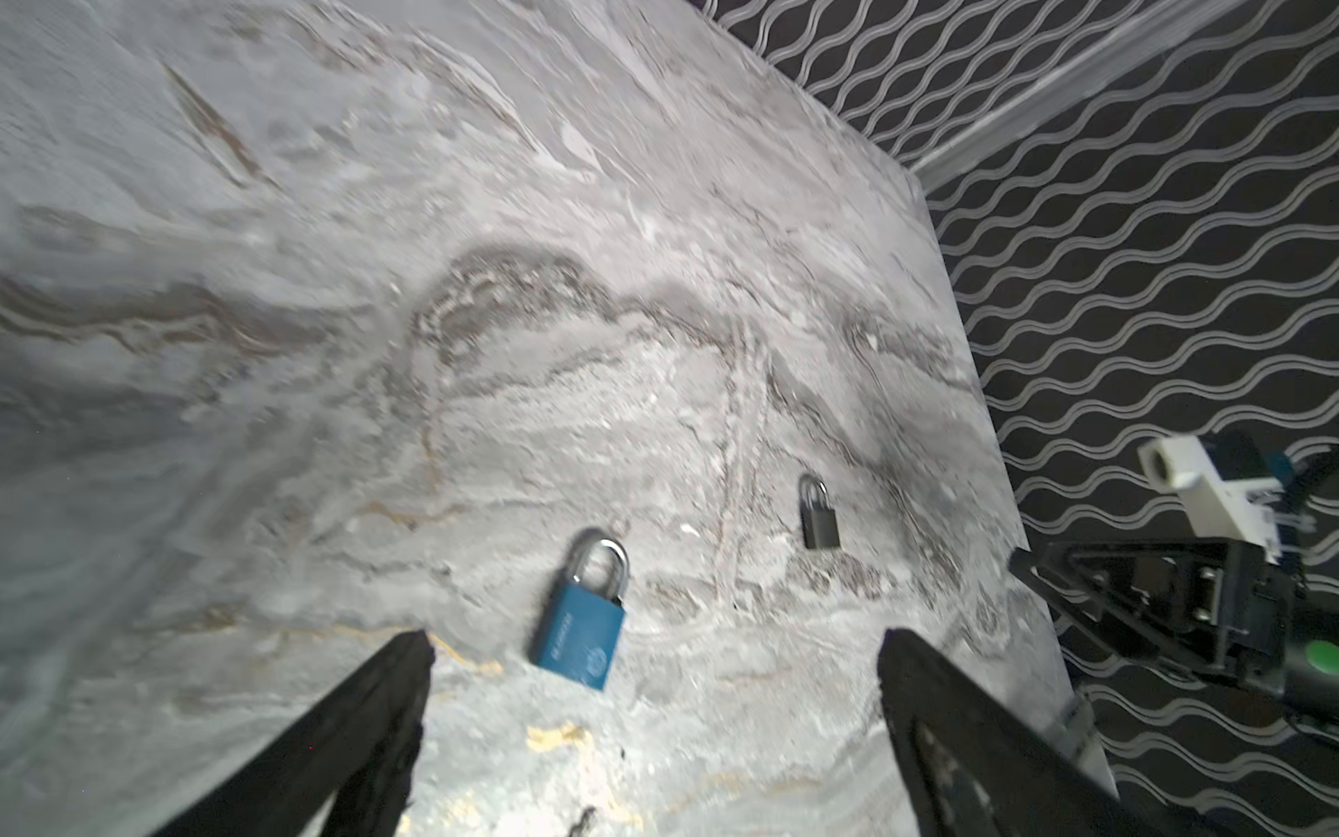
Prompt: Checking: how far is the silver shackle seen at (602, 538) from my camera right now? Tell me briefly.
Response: 244mm or so.

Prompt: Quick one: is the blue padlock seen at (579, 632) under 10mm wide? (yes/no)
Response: No

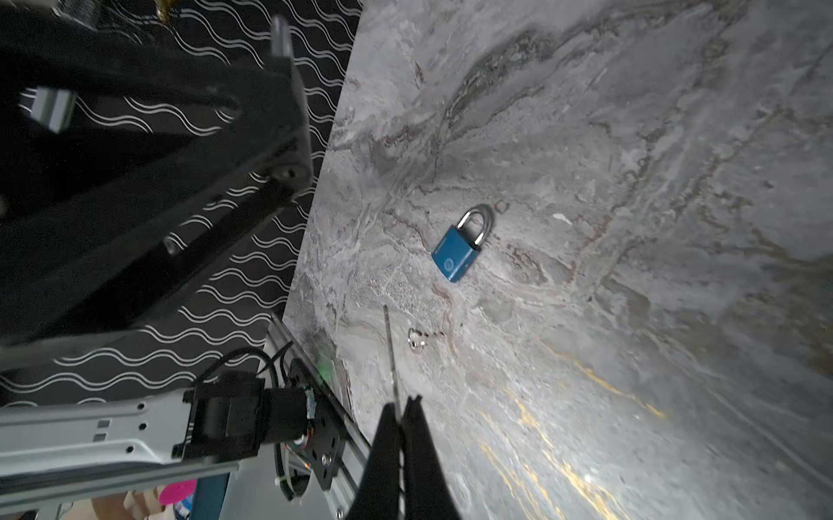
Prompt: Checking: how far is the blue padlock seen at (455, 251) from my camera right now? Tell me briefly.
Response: 249mm or so.

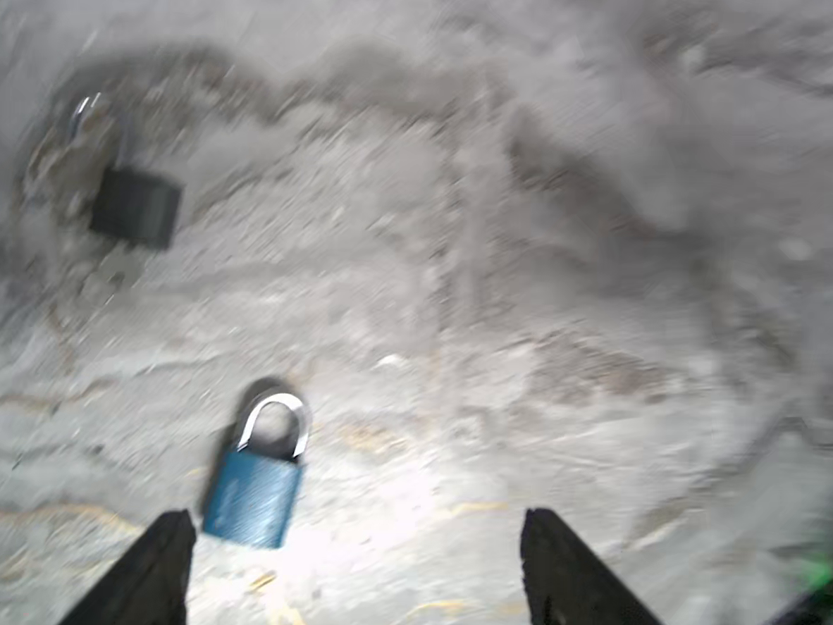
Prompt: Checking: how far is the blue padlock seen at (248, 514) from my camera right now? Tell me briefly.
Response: 203mm or so.

